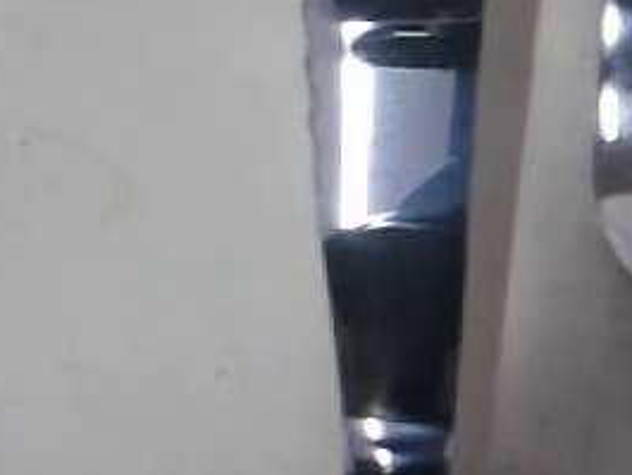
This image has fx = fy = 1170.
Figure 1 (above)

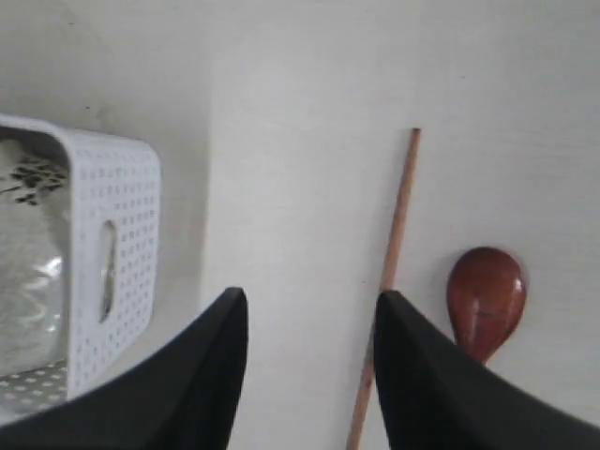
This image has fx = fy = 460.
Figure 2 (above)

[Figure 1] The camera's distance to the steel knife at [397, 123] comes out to 9.8 cm.
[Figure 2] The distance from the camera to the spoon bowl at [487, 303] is 24.6 cm.
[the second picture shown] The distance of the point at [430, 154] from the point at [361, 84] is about 5.3 cm.
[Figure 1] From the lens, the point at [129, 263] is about 14.2 cm away.
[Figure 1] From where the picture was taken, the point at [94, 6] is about 14.2 cm away.
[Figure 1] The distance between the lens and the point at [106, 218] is 14.3 cm.
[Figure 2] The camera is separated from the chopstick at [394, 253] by 26.2 cm.
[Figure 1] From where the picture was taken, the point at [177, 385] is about 14.2 cm away.
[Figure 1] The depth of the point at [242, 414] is 14.0 cm.
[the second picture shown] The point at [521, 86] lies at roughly 23.5 cm from the camera.
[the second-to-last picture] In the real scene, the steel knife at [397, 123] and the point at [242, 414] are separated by 5.4 cm, point to point.
